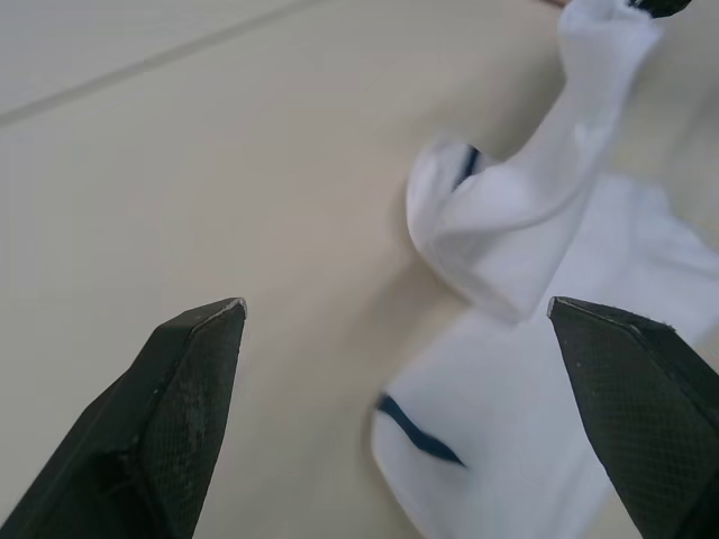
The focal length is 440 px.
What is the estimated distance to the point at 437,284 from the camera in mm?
201

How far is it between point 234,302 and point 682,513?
0.281ft

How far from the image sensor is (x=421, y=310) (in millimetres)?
193

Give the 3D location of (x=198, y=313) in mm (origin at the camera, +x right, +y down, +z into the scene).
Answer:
(-31, 9, 85)

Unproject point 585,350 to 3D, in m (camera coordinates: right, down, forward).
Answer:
(0.045, 0.017, 0.087)

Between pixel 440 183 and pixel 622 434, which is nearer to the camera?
pixel 622 434

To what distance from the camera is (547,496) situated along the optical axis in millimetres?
152

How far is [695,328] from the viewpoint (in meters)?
0.200

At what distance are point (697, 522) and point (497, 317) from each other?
0.437 feet

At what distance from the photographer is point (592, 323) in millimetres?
84

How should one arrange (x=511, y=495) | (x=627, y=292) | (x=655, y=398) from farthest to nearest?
(x=627, y=292)
(x=511, y=495)
(x=655, y=398)

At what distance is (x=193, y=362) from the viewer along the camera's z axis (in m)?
0.071

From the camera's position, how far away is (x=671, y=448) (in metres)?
0.063

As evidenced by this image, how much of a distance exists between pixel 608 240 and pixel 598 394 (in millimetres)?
168

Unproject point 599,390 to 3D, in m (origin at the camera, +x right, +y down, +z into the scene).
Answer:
(0.045, 0.023, 0.082)

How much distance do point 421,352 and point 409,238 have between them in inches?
2.29

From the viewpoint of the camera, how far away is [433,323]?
0.622 ft

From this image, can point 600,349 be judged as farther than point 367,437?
No

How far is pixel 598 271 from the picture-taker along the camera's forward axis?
212 millimetres

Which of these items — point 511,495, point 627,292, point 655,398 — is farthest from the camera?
point 627,292

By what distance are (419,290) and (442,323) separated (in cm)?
1.9

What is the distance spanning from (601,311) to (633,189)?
203 mm

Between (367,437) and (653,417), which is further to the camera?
(367,437)
